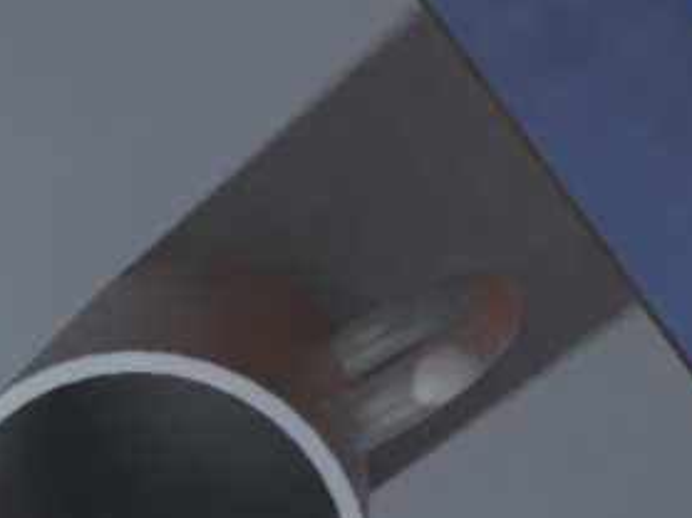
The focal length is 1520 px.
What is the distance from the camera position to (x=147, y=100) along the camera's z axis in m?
0.322

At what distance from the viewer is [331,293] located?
1.075 ft

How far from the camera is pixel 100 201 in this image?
325 millimetres

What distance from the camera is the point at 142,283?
0.298m

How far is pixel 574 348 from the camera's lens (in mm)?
329

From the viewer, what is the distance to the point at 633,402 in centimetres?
33.1

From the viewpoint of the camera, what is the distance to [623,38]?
1237 millimetres

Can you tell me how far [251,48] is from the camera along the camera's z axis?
32.0cm

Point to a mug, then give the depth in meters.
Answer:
(177,494), 0.330 meters
